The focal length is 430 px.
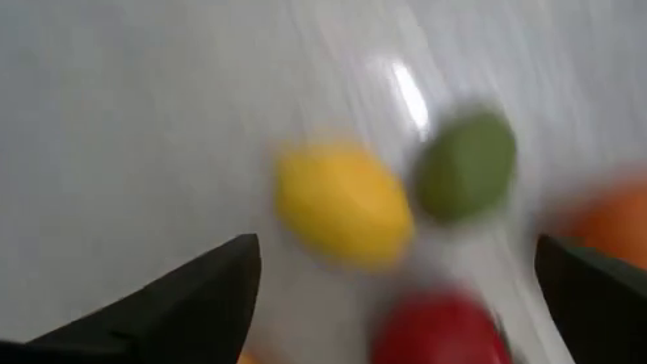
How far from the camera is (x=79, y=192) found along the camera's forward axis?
0.241m

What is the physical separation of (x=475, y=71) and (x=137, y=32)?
0.611 ft

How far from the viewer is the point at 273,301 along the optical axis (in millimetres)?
232

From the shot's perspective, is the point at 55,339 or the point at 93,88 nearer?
the point at 55,339

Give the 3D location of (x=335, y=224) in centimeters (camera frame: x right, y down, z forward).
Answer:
(0.6, 1.9, 18.9)

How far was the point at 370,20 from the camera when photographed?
23.1 cm

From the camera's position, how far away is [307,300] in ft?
0.757

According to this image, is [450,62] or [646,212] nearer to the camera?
[646,212]

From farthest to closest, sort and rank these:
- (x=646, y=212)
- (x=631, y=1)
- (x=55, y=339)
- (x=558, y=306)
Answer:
(x=631, y=1) → (x=646, y=212) → (x=558, y=306) → (x=55, y=339)

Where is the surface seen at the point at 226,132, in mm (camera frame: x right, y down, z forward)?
(-52, -27, 235)

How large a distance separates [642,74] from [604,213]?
0.101 metres

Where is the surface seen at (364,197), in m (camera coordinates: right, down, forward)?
(0.018, 0.007, 0.185)

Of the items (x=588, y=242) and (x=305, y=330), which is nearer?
(x=588, y=242)

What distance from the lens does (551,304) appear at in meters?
0.095

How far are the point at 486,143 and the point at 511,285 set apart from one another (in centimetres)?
8.6

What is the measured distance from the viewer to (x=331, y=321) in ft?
0.753

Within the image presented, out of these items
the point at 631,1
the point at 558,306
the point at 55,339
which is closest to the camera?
the point at 55,339

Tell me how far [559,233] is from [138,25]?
0.256m

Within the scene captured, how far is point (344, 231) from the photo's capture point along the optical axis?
0.189 metres

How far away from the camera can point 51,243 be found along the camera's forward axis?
0.793 ft

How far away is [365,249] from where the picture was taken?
192 millimetres

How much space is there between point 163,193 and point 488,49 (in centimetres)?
19.4

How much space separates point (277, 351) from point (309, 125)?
12.3cm
